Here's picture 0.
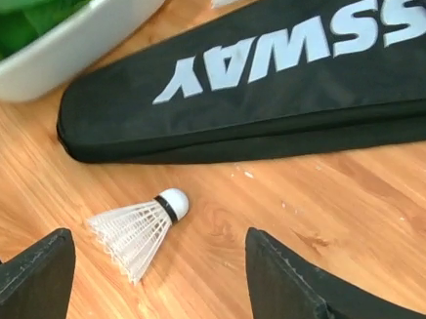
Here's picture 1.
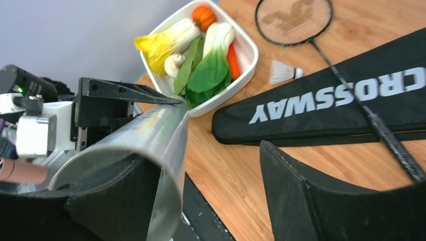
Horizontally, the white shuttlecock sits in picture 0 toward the left.
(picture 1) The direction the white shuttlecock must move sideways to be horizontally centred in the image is left.
